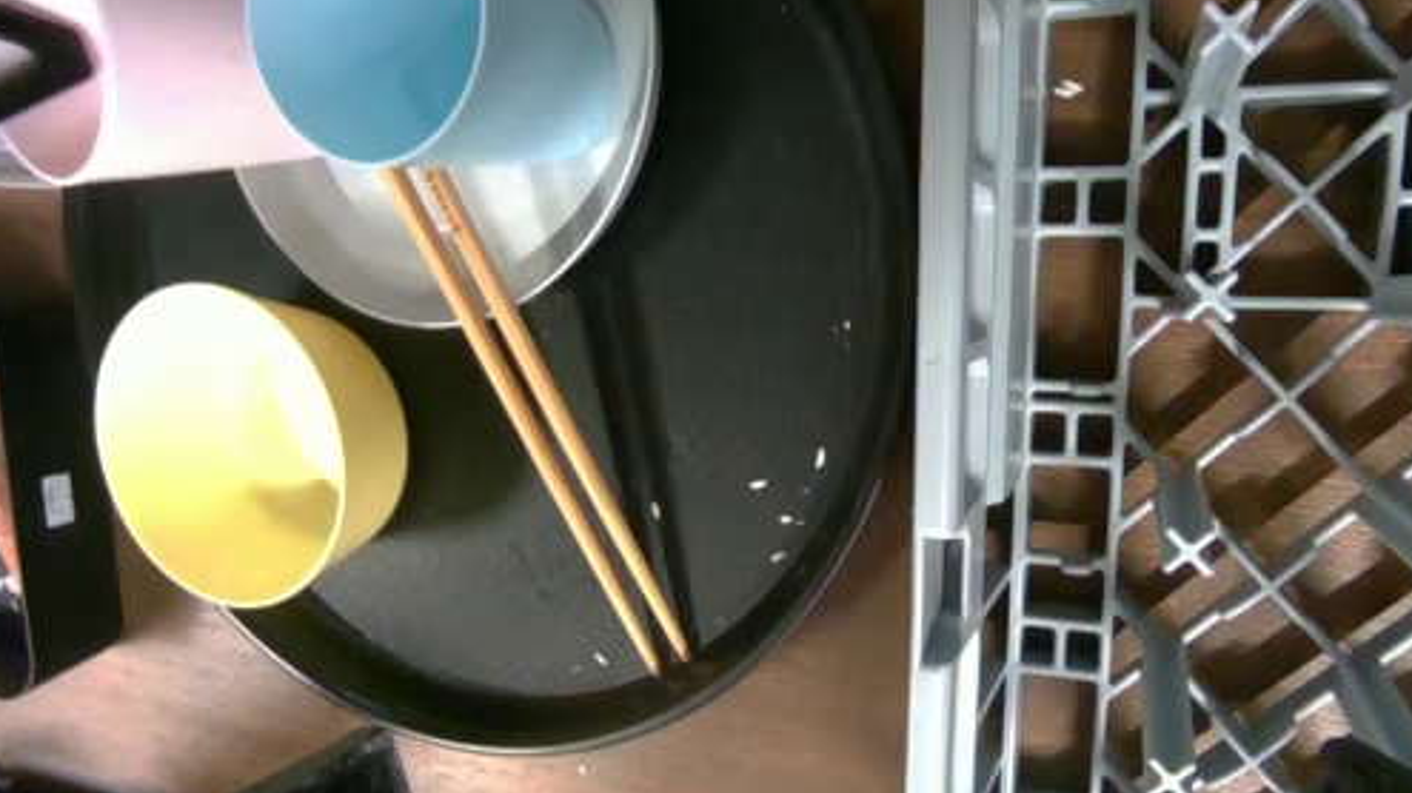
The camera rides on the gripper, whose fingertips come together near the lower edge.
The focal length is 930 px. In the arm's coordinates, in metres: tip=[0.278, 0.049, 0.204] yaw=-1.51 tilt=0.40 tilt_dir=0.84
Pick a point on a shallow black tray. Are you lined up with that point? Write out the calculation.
Shallow black tray: pixel (725, 326)
Spot straight below the gripper: (1028, 476)
Offset right in the image ≈ -0.107 m
Offset up in the image ≈ 0.042 m
Image right, in the arm's axes = (cos(yaw), sin(yaw)) = (cos(-1.51), sin(-1.51)) = (0.061, -0.998)
Image up, in the arm's axes = (-sin(yaw), cos(yaw)) = (0.998, 0.061)
Move = offset right × image right + offset up × image up = -0.107 × (0.061, -0.998) + 0.042 × (0.998, 0.061) = (0.035, 0.109) m
Target = tip + move = (0.278, 0.049) + (0.035, 0.109) = (0.313, 0.158) m
Distance to move = √(0.035² + 0.109²) = 0.114 m
Lined up (within 0.02 m)? 0.114 ≥ 0.02, so no
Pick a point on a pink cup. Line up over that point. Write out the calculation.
Pink cup: pixel (175, 115)
Spot straight below the gripper: (1028, 476)
Offset right in the image ≈ -0.240 m
Offset up in the image ≈ 0.103 m
Image right, in the arm's axes = (cos(yaw), sin(yaw)) = (cos(-1.51), sin(-1.51)) = (0.061, -0.998)
Image up, in the arm's axes = (-sin(yaw), cos(yaw)) = (0.998, 0.061)
Move = offset right × image right + offset up × image up = -0.240 × (0.061, -0.998) + 0.103 × (0.998, 0.061) = (0.088, 0.246) m
Target = tip + move = (0.278, 0.049) + (0.088, 0.246) = (0.366, 0.295) m
Distance to move = √(0.088² + 0.246²) = 0.261 m
Lined up before the move (within 0.02 m)? 0.261 ≥ 0.02, so no
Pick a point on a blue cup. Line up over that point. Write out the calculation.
Blue cup: pixel (435, 55)
Spot straight below the gripper: (1028, 476)
Offset right in the image ≈ -0.182 m
Offset up in the image ≈ 0.125 m
Image right, in the arm's axes = (cos(yaw), sin(yaw)) = (cos(-1.51), sin(-1.51)) = (0.061, -0.998)
Image up, in the arm's axes = (-sin(yaw), cos(yaw)) = (0.998, 0.061)
Move = offset right × image right + offset up × image up = -0.182 × (0.061, -0.998) + 0.125 × (0.998, 0.061) = (0.114, 0.189) m
Target = tip + move = (0.278, 0.049) + (0.114, 0.189) = (0.392, 0.238) m
Distance to move = √(0.114² + 0.189²) = 0.221 m
Lined up before the move (within 0.02 m)? 0.221 ≥ 0.02, so no
